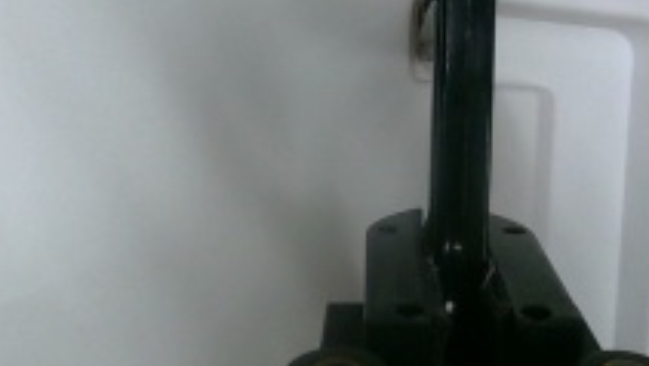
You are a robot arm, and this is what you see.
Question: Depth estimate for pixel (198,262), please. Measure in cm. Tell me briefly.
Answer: In this image, the depth of pixel (198,262) is roughly 16.8 cm.

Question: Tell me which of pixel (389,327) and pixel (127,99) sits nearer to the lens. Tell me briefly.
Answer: Checking pixel (389,327) against pixel (127,99), the one with less depth is pixel (389,327).

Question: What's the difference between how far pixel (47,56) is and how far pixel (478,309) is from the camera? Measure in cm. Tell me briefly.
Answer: Seen from the camera, pixel (47,56) lies further off than pixel (478,309) by about 6.6 cm.

